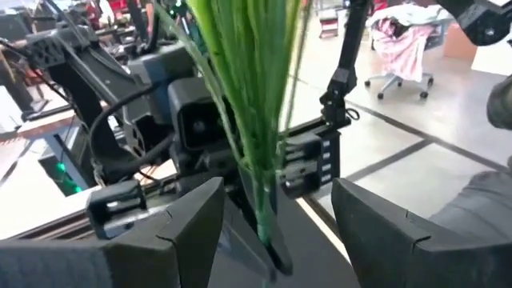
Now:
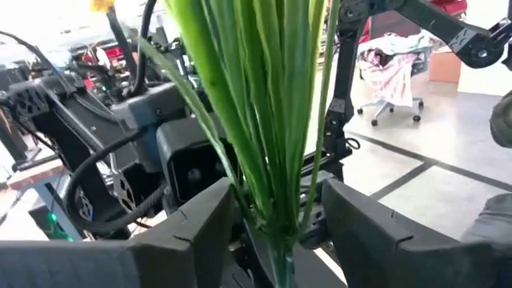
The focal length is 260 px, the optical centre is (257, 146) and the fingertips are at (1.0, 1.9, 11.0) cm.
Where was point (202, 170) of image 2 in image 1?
[205, 122]
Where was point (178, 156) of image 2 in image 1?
[186, 109]
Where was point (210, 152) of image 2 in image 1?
[213, 108]
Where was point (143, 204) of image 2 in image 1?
[152, 151]
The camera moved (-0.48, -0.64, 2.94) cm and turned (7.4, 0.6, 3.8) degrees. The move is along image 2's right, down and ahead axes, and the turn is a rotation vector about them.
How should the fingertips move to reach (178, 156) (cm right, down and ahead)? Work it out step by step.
In image 1: (186, 109)
Lens distortion: small, but the shift is too small to rely on once the turn is undone
Depth by eye ≈ 16.2 cm
Right of the camera = (x - centre x) * depth / focal length = (178 - 257) * 16.2 / 260 = -4.9 cm
Down from the camera = (y - centre y) * depth / focal length = (156 - 146) * 16.2 / 260 = 0.6 cm
Offset = (right, down, depth) - fingertips = (-4.9, 0.6, 16.2) - (1.0, 1.9, 11.0) = (-5.9, -1.3, 5.2) cm
Between the fingers? no
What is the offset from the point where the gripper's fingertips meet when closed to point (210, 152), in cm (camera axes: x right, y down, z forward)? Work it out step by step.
In image 1: (213, 108)
Lens distortion: small
With the camera's turn undone = (213, 108) rotated by (-7.4, -0.6, -3.8) degrees = (209, 145)
Parallax in y = 145 - 152 = -7 px, too small to triangulate
Depth by eye ≈ 16.7 cm
Right of the camera = (x - centre x) * depth / focal length = (210 - 257) * 16.7 / 260 = -3.0 cm
Down from the camera = (y - centre y) * depth / focal length = (152 - 146) * 16.7 / 260 = 0.4 cm
Offset = (right, down, depth) - fingertips = (-3.0, 0.4, 16.7) - (1.0, 1.9, 11.0) = (-4.0, -1.5, 5.7) cm
Between the fingers? no
